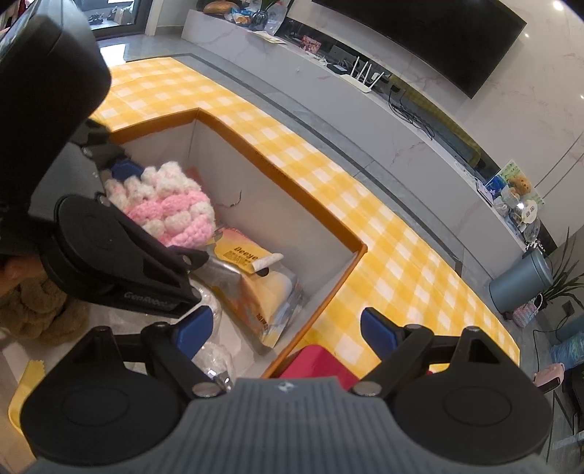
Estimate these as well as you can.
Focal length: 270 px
Pixel (193, 97) is how far from the camera? Tell me briefly. Answer: Looks like 43.6 centimetres.
Which of pixel (427, 155) or the yellow checked cloth at (402, 274) is the shorter distance from the camera? Tell me briefly. Answer: Should be the yellow checked cloth at (402, 274).
In the actual world, pixel (326, 32) is how far from pixel (427, 155)? Tell me briefly. Answer: 109.9 centimetres or so.
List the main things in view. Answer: Gripper, box, packets, pink and white fluffy item, checked cloth, black screen, bin, plant
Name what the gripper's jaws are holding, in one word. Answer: Nothing
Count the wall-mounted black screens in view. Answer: One
